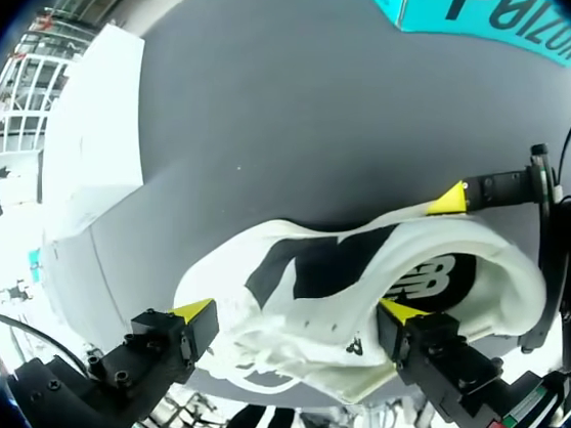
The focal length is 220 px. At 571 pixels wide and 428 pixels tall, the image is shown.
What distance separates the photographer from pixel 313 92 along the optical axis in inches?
6.66

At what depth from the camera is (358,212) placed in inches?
6.70

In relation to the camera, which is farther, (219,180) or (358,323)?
(219,180)

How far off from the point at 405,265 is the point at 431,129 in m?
0.129

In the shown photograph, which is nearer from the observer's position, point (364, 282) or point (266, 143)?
point (364, 282)

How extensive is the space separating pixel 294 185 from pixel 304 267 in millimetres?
82

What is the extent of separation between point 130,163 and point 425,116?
0.331 m

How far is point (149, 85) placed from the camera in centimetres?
22.9

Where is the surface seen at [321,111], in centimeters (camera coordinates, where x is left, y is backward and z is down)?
(-3.0, -16.9, -8.9)

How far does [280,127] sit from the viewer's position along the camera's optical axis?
0.181 meters

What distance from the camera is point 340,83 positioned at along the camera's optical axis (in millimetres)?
161

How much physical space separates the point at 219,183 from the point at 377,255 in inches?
6.33

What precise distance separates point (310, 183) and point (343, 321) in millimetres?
120

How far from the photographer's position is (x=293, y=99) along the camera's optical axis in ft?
0.574

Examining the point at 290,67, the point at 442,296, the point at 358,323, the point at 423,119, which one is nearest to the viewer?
the point at 358,323

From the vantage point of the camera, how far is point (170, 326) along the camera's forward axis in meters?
0.070

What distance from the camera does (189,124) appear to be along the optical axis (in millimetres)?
210

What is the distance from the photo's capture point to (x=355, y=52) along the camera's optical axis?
0.500 feet

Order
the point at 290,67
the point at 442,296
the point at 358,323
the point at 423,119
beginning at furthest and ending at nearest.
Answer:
the point at 290,67
the point at 423,119
the point at 442,296
the point at 358,323

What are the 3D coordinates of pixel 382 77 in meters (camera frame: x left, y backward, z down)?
(-0.083, -0.149, -0.122)

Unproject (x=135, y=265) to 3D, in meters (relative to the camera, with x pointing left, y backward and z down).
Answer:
(0.233, -0.269, 0.077)

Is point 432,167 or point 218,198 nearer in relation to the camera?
point 432,167

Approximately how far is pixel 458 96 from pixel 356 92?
0.333 feet
